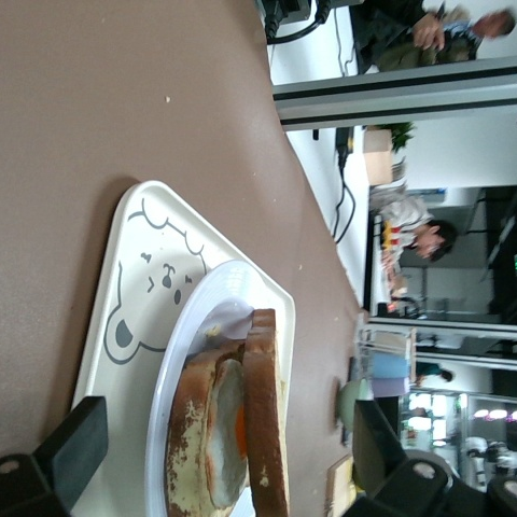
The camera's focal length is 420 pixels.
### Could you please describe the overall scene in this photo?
The photo, which appears turned on its side, shows a brown tabletop with food on a white plate and a pale tray, and dark gripper fingers at the edge of the view. Behind the table are white surfaces with black cables, a few people, and a brightly lit indoor space.

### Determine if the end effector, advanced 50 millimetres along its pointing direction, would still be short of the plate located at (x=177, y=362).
yes

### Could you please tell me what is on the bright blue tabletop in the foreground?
The tabletop is actually brown, and it holds a pale tray with a white plate and a sandwich on it.

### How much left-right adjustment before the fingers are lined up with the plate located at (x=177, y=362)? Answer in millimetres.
Something like 36 millimetres to the left.

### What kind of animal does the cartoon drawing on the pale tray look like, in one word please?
Dog

